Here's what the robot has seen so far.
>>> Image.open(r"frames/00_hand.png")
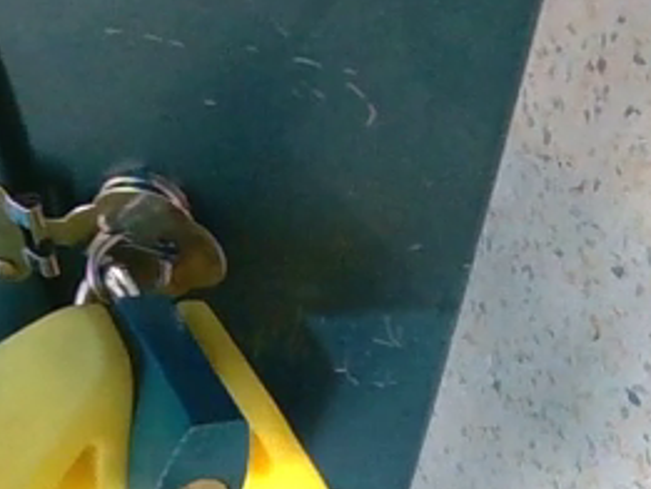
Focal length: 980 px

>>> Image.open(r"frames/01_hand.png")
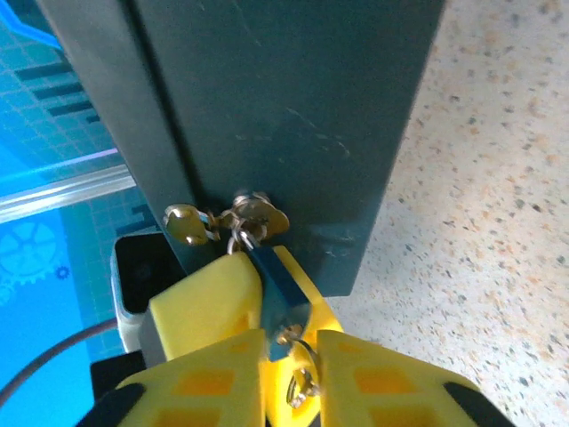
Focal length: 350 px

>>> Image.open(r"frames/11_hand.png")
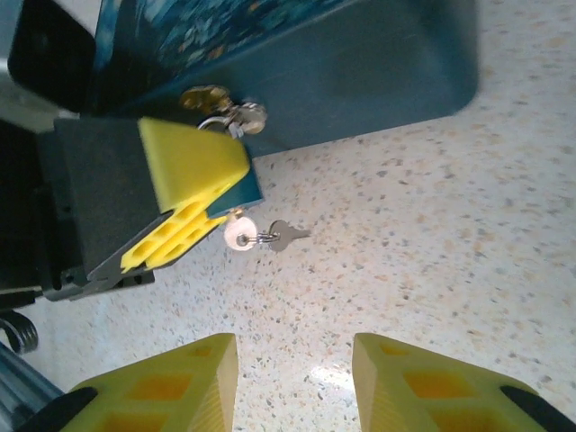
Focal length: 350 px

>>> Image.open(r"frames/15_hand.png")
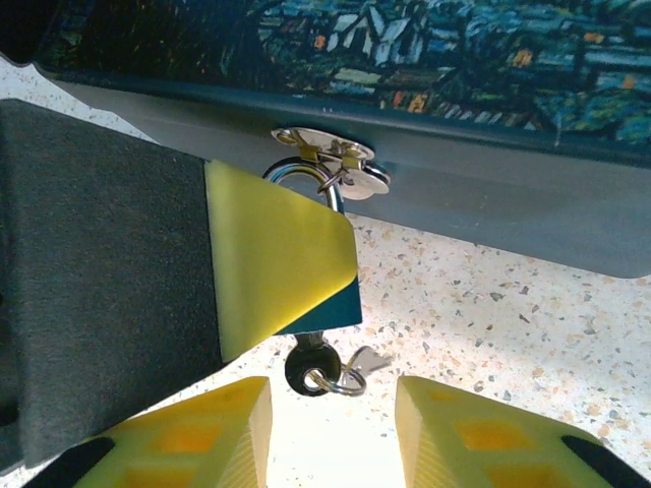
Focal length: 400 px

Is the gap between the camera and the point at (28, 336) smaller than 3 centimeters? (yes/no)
no
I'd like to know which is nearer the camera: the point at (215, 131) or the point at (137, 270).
point at (137, 270)
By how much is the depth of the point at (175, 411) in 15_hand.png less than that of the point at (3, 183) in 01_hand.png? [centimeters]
64.3
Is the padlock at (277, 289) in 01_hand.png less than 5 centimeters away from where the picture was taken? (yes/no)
no
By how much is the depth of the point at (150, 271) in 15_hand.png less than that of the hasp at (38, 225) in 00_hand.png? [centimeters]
5.9
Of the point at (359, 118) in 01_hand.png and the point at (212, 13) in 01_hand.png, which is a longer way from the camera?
point at (359, 118) in 01_hand.png
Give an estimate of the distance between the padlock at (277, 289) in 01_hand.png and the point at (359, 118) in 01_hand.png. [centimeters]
4.9
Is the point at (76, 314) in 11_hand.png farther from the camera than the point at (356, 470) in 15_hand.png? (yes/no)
yes
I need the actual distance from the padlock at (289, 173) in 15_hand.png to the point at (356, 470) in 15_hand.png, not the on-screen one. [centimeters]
12.7
